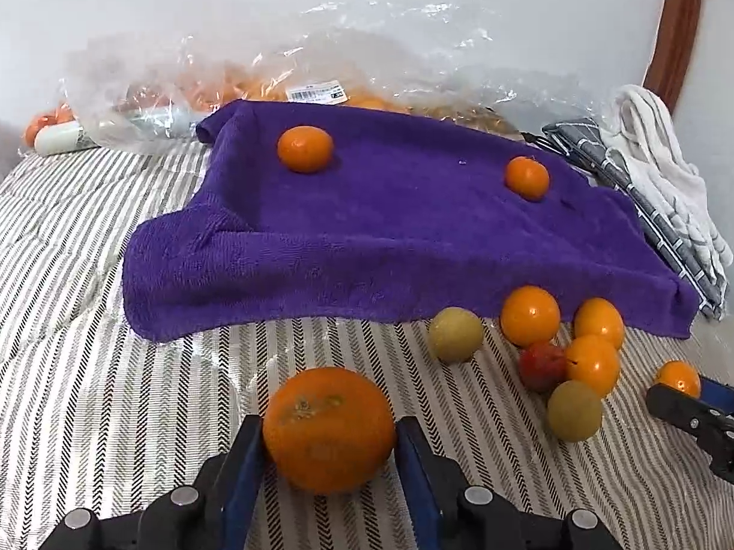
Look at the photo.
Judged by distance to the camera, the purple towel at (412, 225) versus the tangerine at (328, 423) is farther.
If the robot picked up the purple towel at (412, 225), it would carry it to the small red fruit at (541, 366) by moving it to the right in the frame.
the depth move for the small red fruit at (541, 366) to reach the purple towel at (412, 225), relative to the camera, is farther
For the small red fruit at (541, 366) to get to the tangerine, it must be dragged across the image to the left.
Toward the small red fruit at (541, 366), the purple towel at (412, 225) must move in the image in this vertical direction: down.
